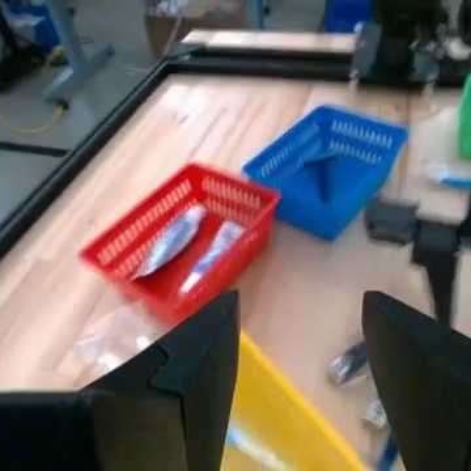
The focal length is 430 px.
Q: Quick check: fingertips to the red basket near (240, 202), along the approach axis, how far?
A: Approximately 0.307 m.
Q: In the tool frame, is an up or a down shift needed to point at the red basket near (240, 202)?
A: Move the gripper down.
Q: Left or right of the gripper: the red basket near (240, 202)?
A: The answer is left.
